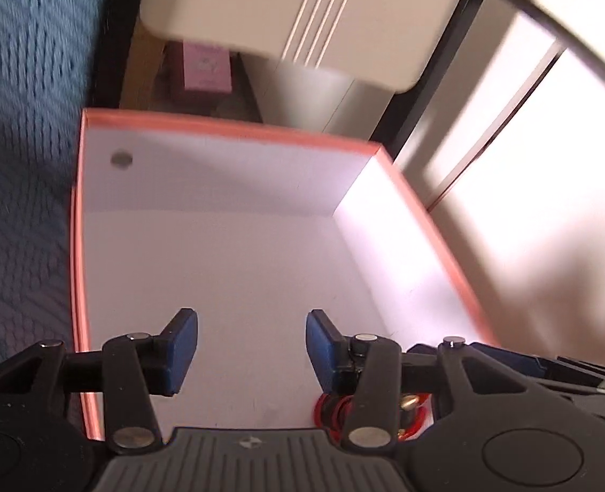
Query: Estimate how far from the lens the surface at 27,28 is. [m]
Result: Looks like 0.189 m.
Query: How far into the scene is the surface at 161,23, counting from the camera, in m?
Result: It's about 0.242 m away.
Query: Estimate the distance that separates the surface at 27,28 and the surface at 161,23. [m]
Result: That's roughly 0.097 m.
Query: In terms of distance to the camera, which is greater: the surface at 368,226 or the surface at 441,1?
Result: It would be the surface at 368,226.
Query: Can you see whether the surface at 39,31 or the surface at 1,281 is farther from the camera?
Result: The surface at 1,281 sits farther back.
